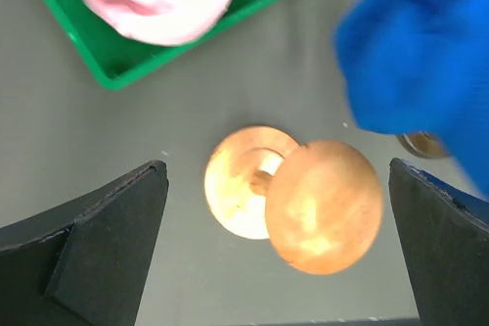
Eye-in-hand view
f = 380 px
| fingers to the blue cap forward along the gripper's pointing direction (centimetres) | 11 |
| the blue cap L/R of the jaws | right |
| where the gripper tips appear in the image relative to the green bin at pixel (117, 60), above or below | below |
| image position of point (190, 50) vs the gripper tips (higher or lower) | higher |
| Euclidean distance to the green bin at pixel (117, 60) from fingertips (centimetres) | 41 |
